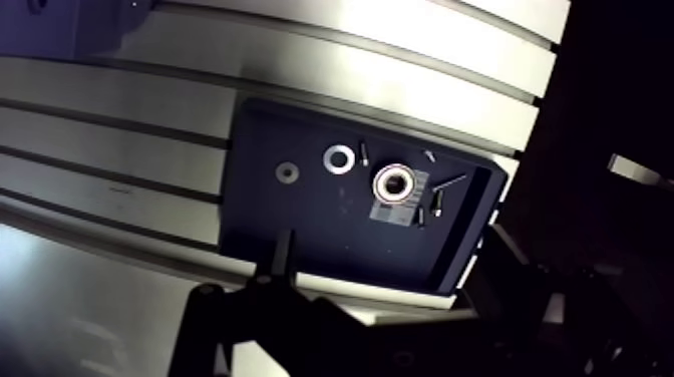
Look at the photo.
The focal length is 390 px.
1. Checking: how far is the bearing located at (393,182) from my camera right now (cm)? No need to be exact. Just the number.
30
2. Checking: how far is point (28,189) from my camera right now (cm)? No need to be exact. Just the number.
31
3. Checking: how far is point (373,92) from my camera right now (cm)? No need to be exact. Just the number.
28
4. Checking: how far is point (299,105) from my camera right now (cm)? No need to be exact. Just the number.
28
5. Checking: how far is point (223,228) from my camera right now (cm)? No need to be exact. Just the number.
30
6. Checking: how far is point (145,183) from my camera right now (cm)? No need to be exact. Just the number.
31
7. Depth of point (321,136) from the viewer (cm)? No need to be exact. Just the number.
29
